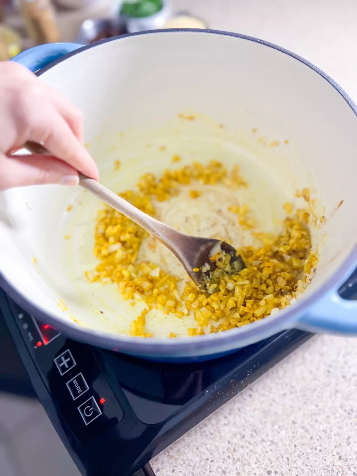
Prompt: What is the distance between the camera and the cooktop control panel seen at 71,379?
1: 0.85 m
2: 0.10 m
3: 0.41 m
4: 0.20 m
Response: 3

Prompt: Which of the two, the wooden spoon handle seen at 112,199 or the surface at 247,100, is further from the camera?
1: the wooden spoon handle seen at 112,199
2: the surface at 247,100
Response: 2

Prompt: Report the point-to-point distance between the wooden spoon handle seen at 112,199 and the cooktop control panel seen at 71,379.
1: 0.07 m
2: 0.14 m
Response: 2

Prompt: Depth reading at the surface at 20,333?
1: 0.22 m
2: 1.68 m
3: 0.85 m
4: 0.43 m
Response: 4

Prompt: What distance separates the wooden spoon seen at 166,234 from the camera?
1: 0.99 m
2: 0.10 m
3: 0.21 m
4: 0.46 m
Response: 4

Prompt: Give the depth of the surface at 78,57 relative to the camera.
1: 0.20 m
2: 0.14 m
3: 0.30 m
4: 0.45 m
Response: 4

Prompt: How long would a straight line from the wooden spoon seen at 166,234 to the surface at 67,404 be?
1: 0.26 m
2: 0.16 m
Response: 2

